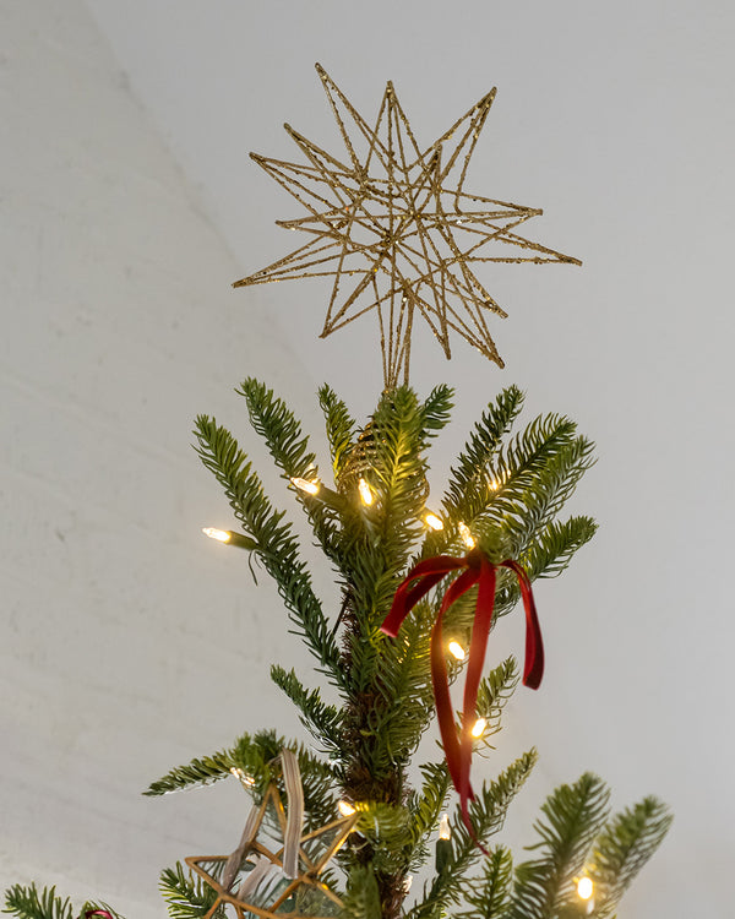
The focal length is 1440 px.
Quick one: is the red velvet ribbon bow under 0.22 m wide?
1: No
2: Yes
2

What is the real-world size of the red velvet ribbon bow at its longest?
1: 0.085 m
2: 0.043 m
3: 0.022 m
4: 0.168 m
4

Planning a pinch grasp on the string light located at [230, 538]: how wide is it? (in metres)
0.009 m

